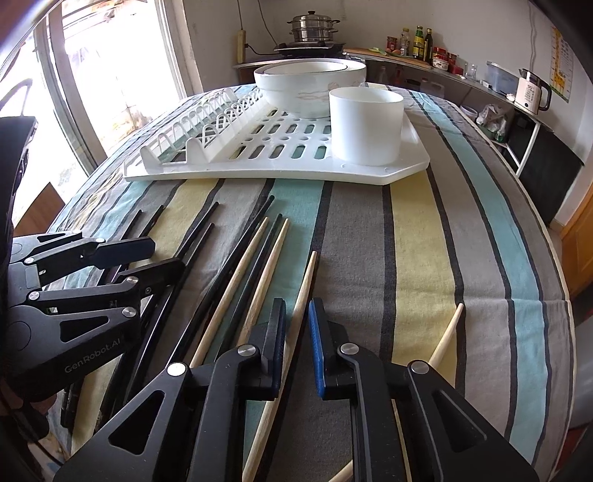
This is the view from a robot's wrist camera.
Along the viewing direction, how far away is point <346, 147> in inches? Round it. approx. 7 inches
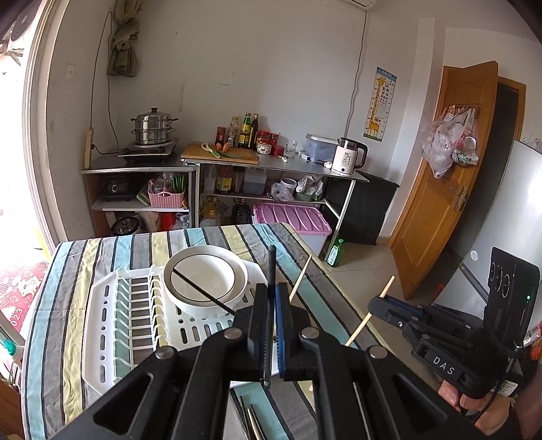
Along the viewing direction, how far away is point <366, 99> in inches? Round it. approx. 61 inches
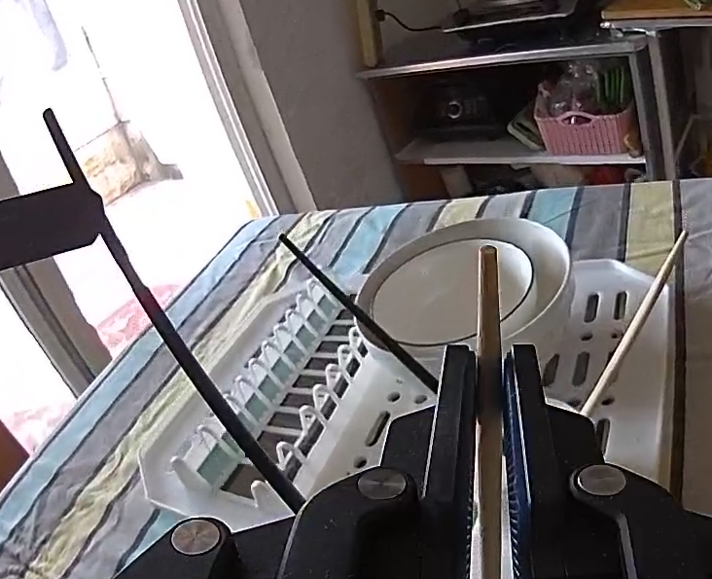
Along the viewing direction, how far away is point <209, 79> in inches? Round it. approx. 52 inches
